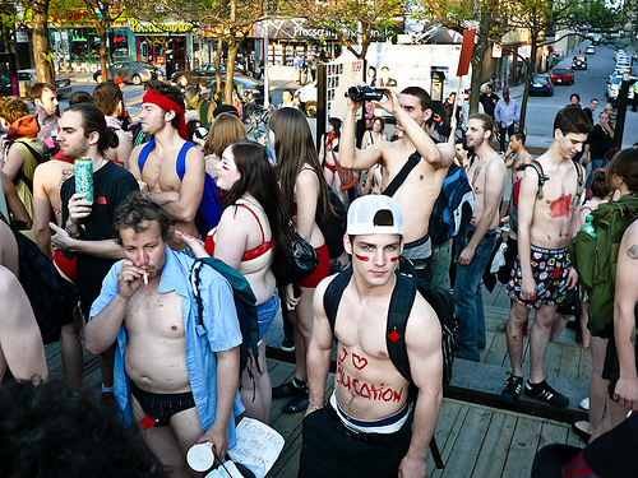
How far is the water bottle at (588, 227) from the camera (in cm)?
349.8
